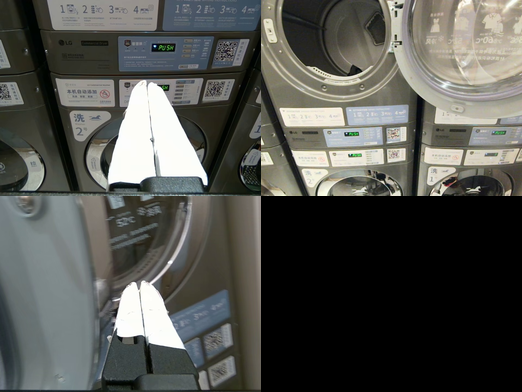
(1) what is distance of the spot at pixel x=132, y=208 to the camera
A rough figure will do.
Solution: ~0.39 meters.
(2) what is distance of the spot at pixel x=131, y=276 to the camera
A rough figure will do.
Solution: ~0.43 meters.
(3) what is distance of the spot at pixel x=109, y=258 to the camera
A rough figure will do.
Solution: ~0.40 meters.
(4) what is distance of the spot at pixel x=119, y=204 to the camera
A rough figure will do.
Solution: ~0.38 meters.
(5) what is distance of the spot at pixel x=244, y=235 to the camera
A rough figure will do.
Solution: ~0.49 meters.
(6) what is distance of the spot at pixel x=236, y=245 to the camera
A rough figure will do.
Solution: ~0.51 meters.
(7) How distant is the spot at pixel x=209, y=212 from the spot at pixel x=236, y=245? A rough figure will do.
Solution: ~0.13 meters.
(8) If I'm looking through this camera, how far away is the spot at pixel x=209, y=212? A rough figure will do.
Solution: ~0.46 meters.
